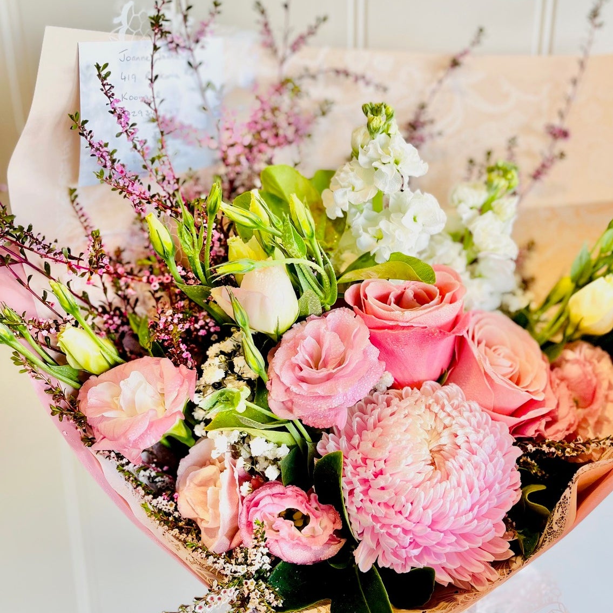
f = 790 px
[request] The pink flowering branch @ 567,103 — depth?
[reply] I'd say 59.8 cm.
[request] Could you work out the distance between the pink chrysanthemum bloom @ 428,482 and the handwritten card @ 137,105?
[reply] That's roughly 27.9 cm.
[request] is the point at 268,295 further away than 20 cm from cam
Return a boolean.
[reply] True
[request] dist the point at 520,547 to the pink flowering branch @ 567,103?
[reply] Best guess: 33.0 cm.
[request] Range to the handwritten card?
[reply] 47.5 cm from the camera.
